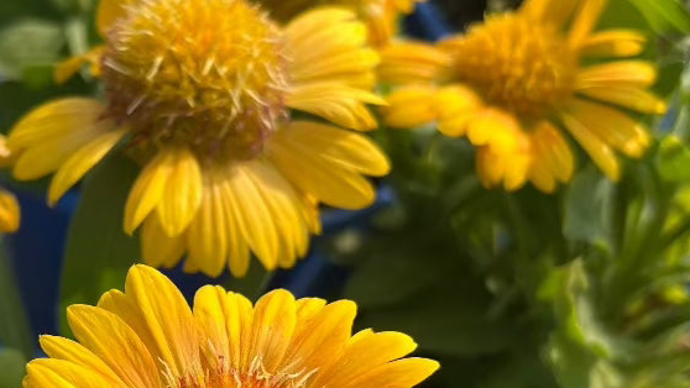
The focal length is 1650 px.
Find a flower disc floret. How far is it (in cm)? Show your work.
Position in the image: (197, 74)
Edges: (103, 52), (283, 97)
Size in pixels = sqrt((283 - 103)**2 + (97 - 52)**2) = 186 px
True size ~ 3.5 cm
Distance = focal length * true size / size in pixels = 1650 * 3.5 / 186 = 31.0 cm
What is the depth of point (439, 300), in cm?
38.8
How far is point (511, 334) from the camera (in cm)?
37.9
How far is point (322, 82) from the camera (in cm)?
31.9
